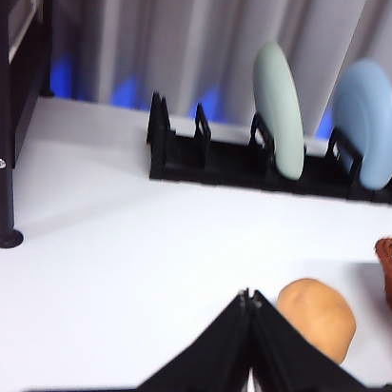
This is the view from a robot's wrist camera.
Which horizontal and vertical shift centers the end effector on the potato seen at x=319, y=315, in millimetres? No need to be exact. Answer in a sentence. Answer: Translate 58 millimetres right and 132 millimetres down.
